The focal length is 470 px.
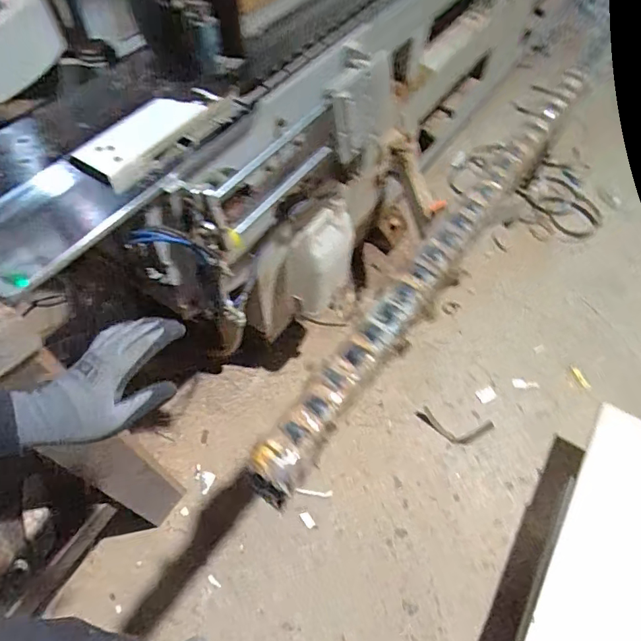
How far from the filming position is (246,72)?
78.9 centimetres

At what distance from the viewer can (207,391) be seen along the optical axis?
154.6 centimetres

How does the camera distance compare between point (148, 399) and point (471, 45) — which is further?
point (471, 45)

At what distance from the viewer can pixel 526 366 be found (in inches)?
63.53

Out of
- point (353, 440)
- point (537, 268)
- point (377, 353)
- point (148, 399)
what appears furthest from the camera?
point (537, 268)

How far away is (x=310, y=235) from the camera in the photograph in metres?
1.171

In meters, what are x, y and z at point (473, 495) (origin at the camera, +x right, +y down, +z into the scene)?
(0.454, 0.519, 1.404)

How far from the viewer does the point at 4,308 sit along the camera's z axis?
597mm

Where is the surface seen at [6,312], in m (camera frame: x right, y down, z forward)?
(-0.396, -0.010, 0.598)

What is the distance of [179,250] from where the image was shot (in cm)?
80.1

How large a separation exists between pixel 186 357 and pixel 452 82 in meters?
1.344

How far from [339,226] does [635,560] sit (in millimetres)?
1044

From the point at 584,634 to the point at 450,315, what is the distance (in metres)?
0.953

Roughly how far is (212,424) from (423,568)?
2.432ft

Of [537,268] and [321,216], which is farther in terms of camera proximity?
[537,268]

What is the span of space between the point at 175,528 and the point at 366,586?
1.828 ft

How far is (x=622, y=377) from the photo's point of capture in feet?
5.196

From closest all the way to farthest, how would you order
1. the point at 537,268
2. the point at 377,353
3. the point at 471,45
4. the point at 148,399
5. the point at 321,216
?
1. the point at 148,399
2. the point at 377,353
3. the point at 321,216
4. the point at 471,45
5. the point at 537,268

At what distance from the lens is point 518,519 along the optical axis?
1.382m

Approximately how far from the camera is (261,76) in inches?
32.45

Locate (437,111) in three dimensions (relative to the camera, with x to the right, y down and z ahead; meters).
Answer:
(0.427, -0.763, 1.727)

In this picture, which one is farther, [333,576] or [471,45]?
[471,45]

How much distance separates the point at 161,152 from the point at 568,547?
1248 mm
